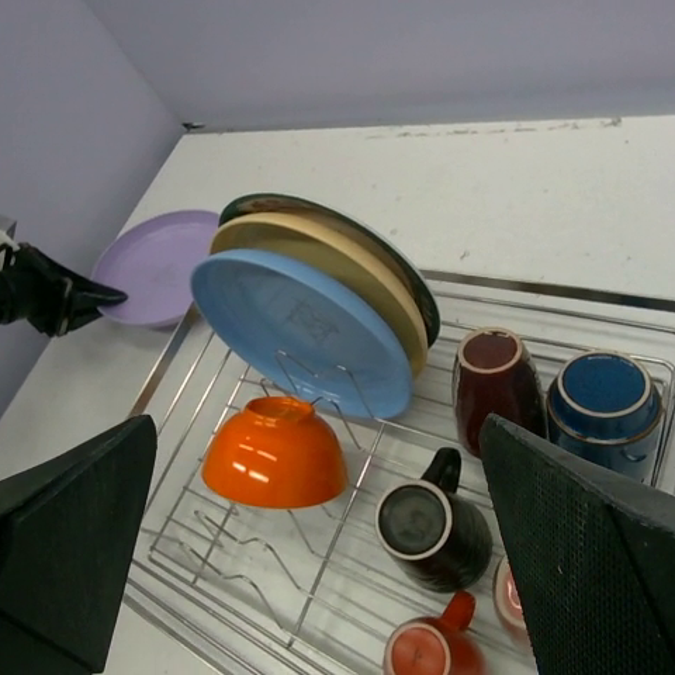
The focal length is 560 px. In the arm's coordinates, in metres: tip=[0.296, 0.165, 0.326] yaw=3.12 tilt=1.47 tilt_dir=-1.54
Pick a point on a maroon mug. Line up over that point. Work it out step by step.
Maroon mug: at (494, 378)
Going straight down, the gripper lands at: (516, 589)
Error right in the picture ~ 0.025 m (measured parallel to the ground, though from here the point appears left of the landing spot)
Error up in the picture ~ 0.107 m
Picture right, in the arm's axes = (cos(yaw), sin(yaw)) = (cos(3.12), sin(3.12)) = (-1.000, 0.022)
Picture up, in the arm's axes = (-sin(yaw), cos(yaw)) = (-0.022, -1.000)
Move = error right * picture right + error up * picture up = 0.025 * (-1.000, 0.022) + 0.107 * (-0.022, -1.000) = (-0.027, -0.106) m
Target = tip + move = (0.296, 0.165) + (-0.027, -0.106) = (0.269, 0.059) m
Length of the move = sqrt((-0.027)**2 + (-0.106)**2) = 0.109 m
Lined up before the move (within 0.02 m)? 0.109 >= 0.02, so no
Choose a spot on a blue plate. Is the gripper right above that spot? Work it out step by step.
Blue plate: at (287, 317)
Going straight down, the gripper lands at: (516, 589)
Error right in the picture ~ -0.124 m
Error up in the picture ~ 0.197 m
Picture right, in the arm's axes = (cos(yaw), sin(yaw)) = (cos(3.12), sin(3.12)) = (-1.000, 0.022)
Picture up, in the arm's axes = (-sin(yaw), cos(yaw)) = (-0.022, -1.000)
Move = error right * picture right + error up * picture up = -0.124 * (-1.000, 0.022) + 0.197 * (-0.022, -1.000) = (0.120, -0.200) m
Target = tip + move = (0.296, 0.165) + (0.120, -0.200) = (0.416, -0.035) m
Length of the move = sqrt(0.120**2 + (-0.200)**2) = 0.233 m
Lined up (within 0.02 m)? 0.233 >= 0.02, so no
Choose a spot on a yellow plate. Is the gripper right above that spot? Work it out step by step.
Yellow plate: at (305, 238)
Going straight down, the gripper lands at: (516, 589)
Error right in the picture ~ -0.067 m
Error up in the picture ~ 0.195 m
Picture right, in the arm's axes = (cos(yaw), sin(yaw)) = (cos(3.12), sin(3.12)) = (-1.000, 0.022)
Picture up, in the arm's axes = (-sin(yaw), cos(yaw)) = (-0.022, -1.000)
Move = error right * picture right + error up * picture up = -0.067 * (-1.000, 0.022) + 0.195 * (-0.022, -1.000) = (0.063, -0.196) m
Target = tip + move = (0.296, 0.165) + (0.063, -0.196) = (0.359, -0.031) m
Length of the move = sqrt(0.063**2 + (-0.196)**2) = 0.206 m
Lined up (within 0.02 m)? 0.206 >= 0.02, so no
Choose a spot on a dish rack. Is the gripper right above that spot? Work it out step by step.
Dish rack: at (266, 591)
Going straight down, the gripper lands at: (516, 589)
Error right in the picture ~ -0.200 m
Error up in the picture ~ 0.013 m
Picture right, in the arm's axes = (cos(yaw), sin(yaw)) = (cos(3.12), sin(3.12)) = (-1.000, 0.022)
Picture up, in the arm's axes = (-sin(yaw), cos(yaw)) = (-0.022, -1.000)
Move = error right * picture right + error up * picture up = -0.200 * (-1.000, 0.022) + 0.013 * (-0.022, -1.000) = (0.200, -0.017) m
Target = tip + move = (0.296, 0.165) + (0.200, -0.017) = (0.496, 0.148) m
Length of the move = sqrt(0.200**2 + (-0.017)**2) = 0.201 m
Lined up (within 0.02 m)? 0.201 >= 0.02, so no
